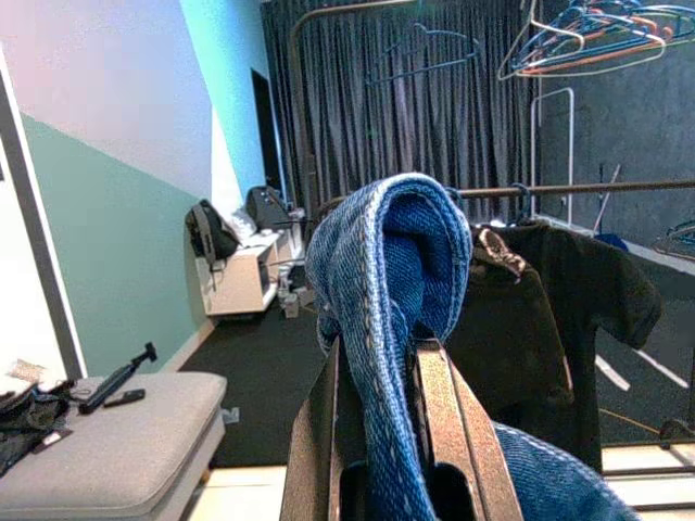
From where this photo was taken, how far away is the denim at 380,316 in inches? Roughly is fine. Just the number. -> 3
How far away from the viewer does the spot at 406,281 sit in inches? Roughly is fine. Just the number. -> 4
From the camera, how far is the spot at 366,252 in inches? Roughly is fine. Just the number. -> 3
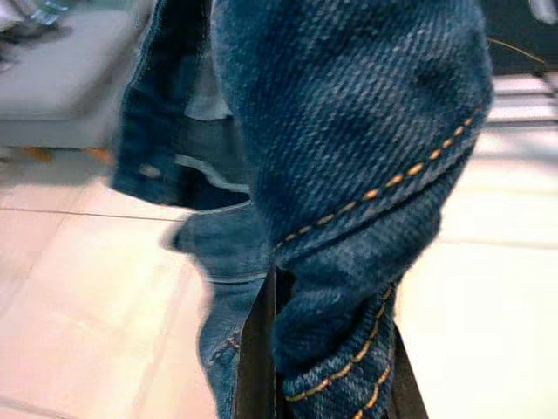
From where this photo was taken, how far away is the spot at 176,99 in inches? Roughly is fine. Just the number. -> 6
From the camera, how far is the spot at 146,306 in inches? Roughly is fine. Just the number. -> 37
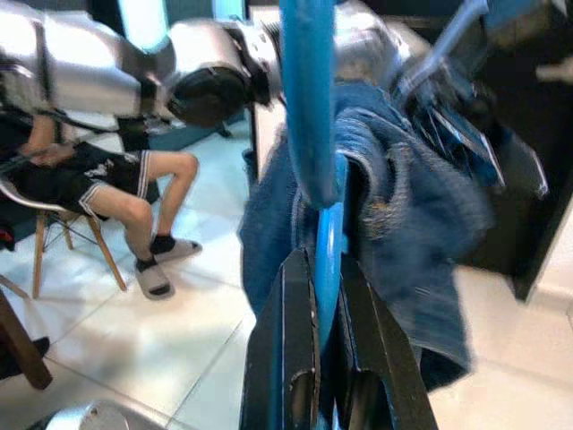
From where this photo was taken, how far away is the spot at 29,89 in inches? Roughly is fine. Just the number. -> 10
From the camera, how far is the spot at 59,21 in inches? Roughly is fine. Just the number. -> 10
